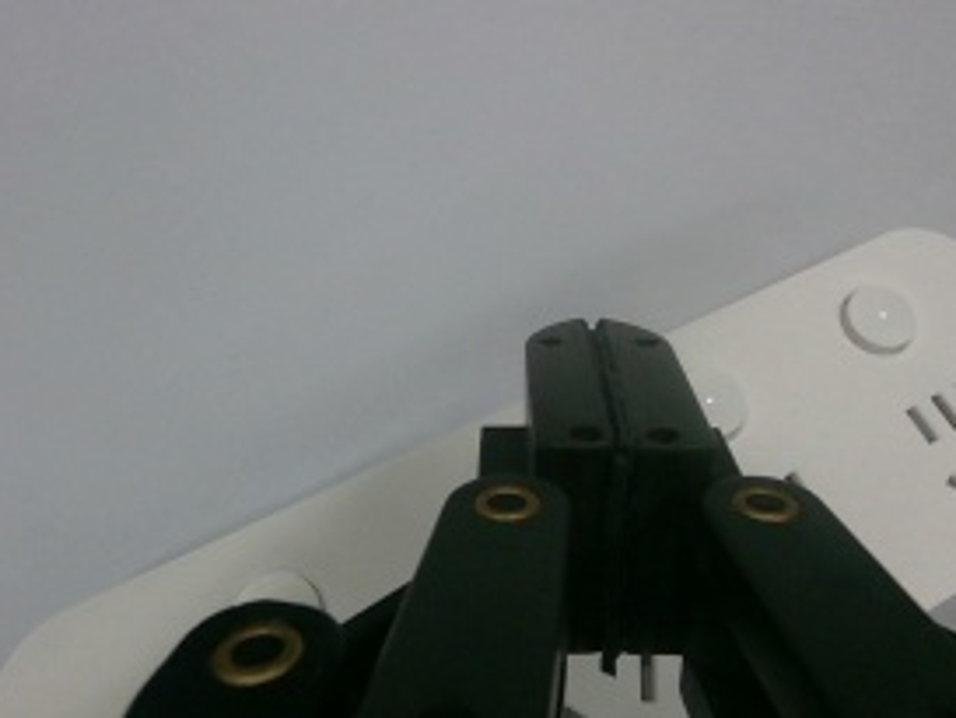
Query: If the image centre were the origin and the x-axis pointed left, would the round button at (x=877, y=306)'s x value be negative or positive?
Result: negative
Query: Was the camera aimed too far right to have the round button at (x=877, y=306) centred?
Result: no
